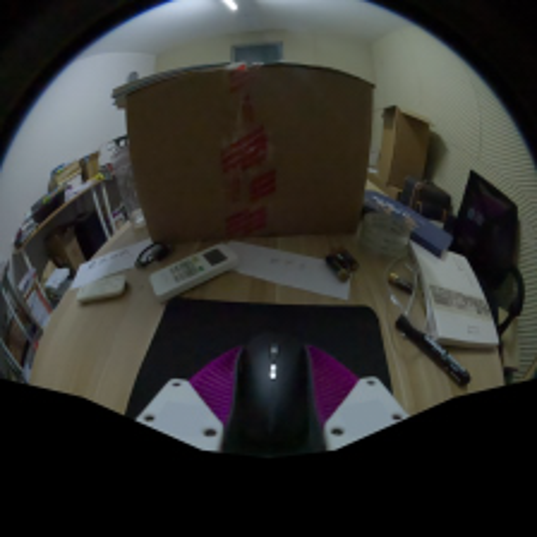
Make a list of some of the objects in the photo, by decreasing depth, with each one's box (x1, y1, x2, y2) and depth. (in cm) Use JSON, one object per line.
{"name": "large cardboard box", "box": [379, 105, 432, 189], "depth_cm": 125.6}
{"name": "white paper sheet", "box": [72, 240, 151, 288], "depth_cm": 33.7}
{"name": "clear plastic container", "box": [113, 146, 146, 228], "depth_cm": 32.8}
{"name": "clear plastic container", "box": [360, 213, 412, 257], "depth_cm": 31.0}
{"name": "white paper sheet", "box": [228, 242, 350, 300], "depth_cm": 30.2}
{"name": "large cardboard box", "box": [113, 65, 374, 242], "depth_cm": 27.8}
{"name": "black marker pen", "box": [388, 273, 412, 295], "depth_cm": 27.6}
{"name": "white remote control", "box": [151, 245, 237, 302], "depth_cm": 26.6}
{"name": "white remote control", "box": [77, 276, 125, 304], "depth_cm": 26.1}
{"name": "black mouse pad", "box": [125, 297, 391, 417], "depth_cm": 21.0}

